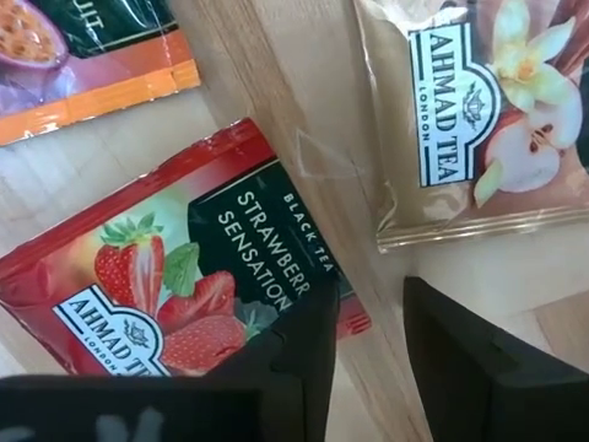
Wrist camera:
If this photo were cropped to just its right half, would most of the tan sachet @ (545, 97) survive the crop?
yes
Which way, rightward or leftward in the camera's view, must the red strawberry sachet @ (150, 284) be slid to knock into the tan sachet @ (545, 97)?
rightward
Reading the photo as a north-up map, which of the tan sachet @ (545, 97) or the red strawberry sachet @ (150, 284) would you reach first when walking in from its southern edge?
the red strawberry sachet
